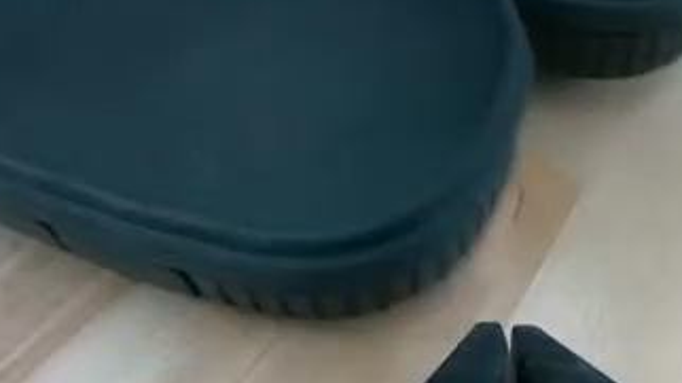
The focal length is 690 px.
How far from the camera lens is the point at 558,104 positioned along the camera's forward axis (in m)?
0.15

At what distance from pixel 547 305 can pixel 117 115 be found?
0.08 meters

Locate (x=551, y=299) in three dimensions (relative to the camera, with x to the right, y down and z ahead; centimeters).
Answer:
(4.0, 2.0, 12.4)

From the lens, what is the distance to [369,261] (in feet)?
0.33

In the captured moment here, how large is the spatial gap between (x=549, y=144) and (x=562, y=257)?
27 millimetres

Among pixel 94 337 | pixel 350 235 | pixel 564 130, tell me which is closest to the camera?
pixel 350 235

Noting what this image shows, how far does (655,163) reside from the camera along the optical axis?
140 millimetres

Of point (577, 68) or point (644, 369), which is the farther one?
point (577, 68)

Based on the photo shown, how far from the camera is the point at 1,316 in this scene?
0.12 meters

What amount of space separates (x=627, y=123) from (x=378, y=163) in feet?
0.23

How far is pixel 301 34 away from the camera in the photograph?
4.76 inches

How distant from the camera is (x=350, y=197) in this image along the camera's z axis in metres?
0.10

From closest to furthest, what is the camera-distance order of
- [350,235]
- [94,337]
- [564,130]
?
[350,235] < [94,337] < [564,130]

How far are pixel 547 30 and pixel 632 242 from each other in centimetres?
4.5

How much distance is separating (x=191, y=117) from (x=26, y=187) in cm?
2.5

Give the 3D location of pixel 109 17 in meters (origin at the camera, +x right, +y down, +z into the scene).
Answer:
(-0.038, -0.029, 0.123)

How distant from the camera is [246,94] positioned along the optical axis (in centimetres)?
11.4

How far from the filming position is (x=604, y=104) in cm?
14.8

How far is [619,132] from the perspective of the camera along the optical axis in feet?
0.47

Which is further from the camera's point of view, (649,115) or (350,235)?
(649,115)

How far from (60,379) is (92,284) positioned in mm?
17

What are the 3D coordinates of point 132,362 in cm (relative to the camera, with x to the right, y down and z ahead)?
(-3.4, 2.8, 11.7)

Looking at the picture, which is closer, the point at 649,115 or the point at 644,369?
the point at 644,369
